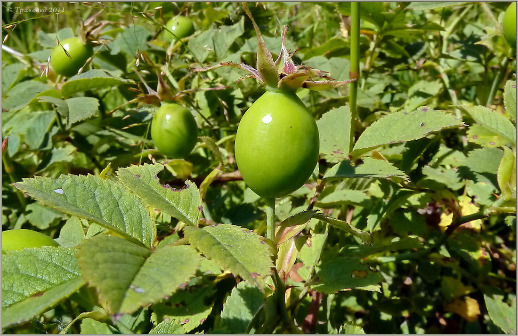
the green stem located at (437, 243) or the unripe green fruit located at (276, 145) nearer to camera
The unripe green fruit is the nearer one.
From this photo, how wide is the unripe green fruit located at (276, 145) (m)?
It's about 0.016m across.
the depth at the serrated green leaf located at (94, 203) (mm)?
Looks like 118mm.
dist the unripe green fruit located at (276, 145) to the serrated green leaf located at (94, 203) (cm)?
3.8cm or so.
